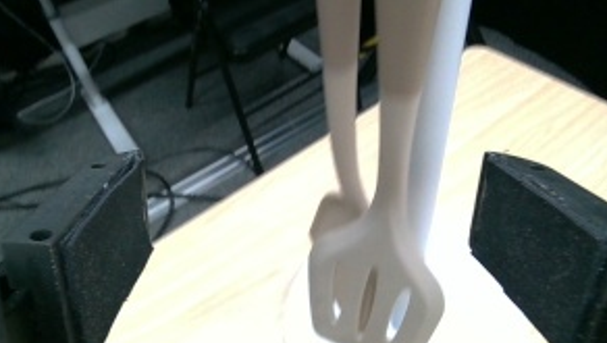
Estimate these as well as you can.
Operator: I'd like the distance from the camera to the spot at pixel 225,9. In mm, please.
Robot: about 1203mm
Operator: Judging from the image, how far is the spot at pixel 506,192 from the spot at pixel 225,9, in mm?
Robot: about 1215mm
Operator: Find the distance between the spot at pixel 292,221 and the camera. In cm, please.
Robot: about 49.5cm
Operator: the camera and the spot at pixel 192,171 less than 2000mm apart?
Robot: yes
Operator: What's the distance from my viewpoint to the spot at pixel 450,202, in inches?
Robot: about 19.7in
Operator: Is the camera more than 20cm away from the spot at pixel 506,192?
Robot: no
